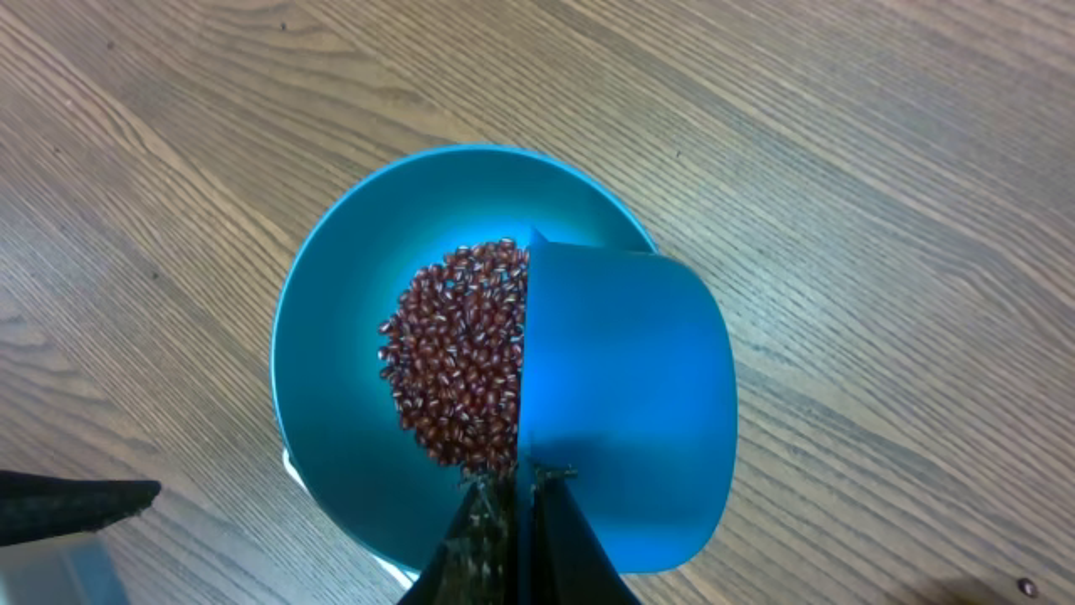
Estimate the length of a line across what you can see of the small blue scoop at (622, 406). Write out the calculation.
True span ≈ 4.2 cm
Edges: (522, 400), (735, 413)
Span in pixels = √((735 − 522)² + (413 − 400)²) = 213 px
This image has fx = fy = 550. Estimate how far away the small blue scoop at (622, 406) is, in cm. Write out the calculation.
Depth = focal length × true span ÷ span in pixels = 550 × 4.2 ÷ 213 = 10.8 cm
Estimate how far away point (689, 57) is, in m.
0.30
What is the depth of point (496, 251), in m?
0.27
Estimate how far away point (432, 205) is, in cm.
24.3
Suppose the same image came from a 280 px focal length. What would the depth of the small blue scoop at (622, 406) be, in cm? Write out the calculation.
Depth = focal length × true span ÷ span in pixels = 280 × 4.2 ÷ 213 = 5.5 cm
